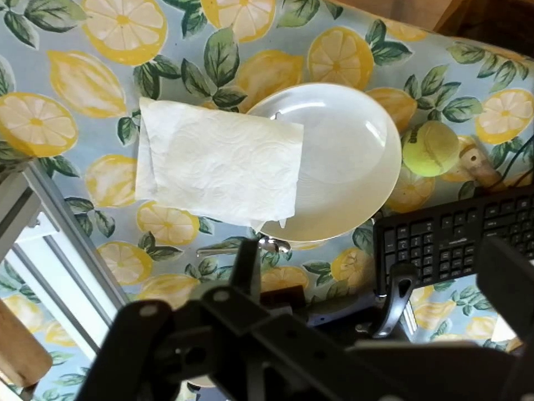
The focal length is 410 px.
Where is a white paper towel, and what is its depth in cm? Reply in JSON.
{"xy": [220, 162], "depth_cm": 46.6}
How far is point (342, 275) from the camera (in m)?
0.645
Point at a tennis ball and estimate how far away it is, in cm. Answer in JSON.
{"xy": [431, 150], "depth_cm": 46.8}
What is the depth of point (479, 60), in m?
0.475
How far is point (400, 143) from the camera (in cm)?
48.9
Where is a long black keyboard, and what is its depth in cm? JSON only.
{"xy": [526, 214], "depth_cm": 59.0}
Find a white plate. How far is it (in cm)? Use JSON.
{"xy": [348, 150], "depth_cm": 50.8}
